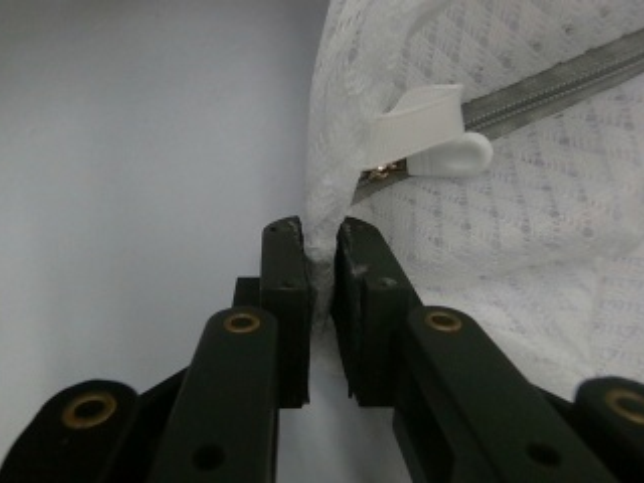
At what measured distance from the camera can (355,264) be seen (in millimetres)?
83

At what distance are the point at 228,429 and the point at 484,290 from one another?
0.085m

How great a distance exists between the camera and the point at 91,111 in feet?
0.533

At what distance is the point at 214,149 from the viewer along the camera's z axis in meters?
0.149

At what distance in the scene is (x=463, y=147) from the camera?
118mm

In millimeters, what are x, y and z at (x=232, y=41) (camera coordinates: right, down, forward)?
(-35, -79, 170)

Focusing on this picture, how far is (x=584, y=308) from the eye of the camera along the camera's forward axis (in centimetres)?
11.1

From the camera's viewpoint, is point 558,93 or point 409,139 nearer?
point 409,139

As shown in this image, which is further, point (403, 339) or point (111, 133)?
point (111, 133)

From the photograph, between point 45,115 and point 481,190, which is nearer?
point 481,190

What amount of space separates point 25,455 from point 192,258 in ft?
0.290

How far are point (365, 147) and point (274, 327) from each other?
49 millimetres

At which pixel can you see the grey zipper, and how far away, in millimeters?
[590,75], 139 millimeters

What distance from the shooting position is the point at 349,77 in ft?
0.312

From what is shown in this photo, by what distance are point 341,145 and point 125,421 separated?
0.068m

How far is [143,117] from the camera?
158 mm

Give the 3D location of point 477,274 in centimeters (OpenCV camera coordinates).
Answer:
(4.0, 0.9, 11.6)

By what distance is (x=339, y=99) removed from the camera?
9.6cm
